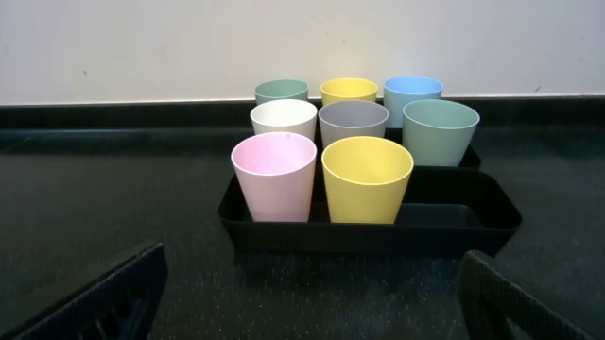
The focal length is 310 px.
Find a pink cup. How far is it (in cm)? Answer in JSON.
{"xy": [274, 178], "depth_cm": 24.8}
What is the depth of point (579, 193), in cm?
34.3
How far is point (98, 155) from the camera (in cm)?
48.0
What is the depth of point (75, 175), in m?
0.435
